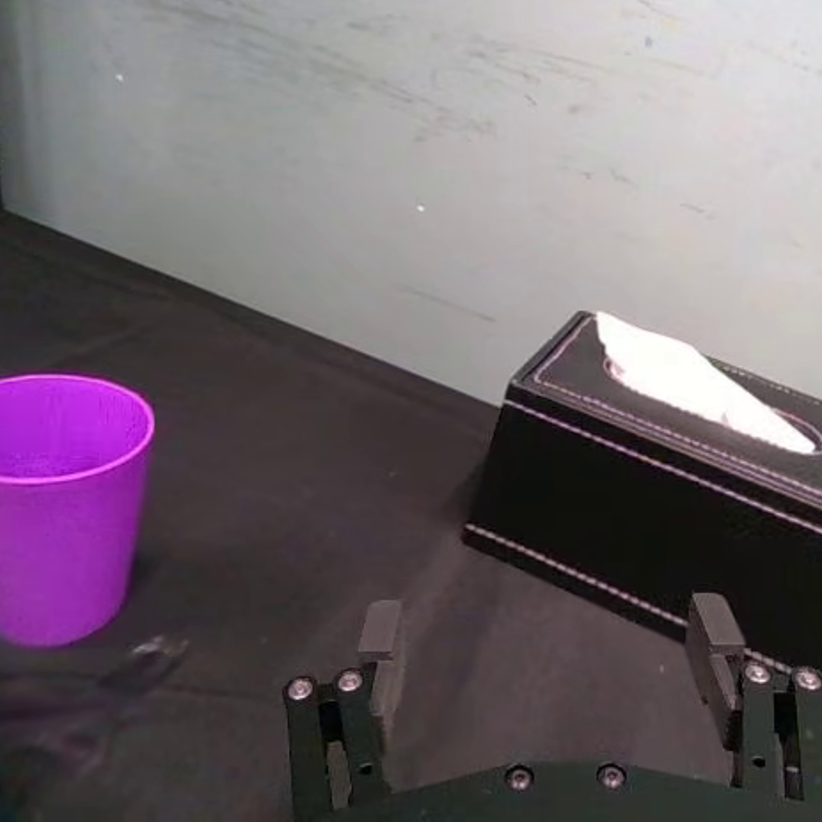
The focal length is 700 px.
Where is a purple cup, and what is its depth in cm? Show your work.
Position in the image: (39, 457)
Edge pixels: (40, 375), (40, 645)
Span in pixels = 645 - 375 = 270 px
True span ≈ 9.6 cm
Depth = focal length * true span / span in pixels = 700 * 9.6 / 270 = 24.9 cm
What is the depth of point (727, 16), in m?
0.570
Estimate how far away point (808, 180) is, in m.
0.592
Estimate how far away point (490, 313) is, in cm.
74.1
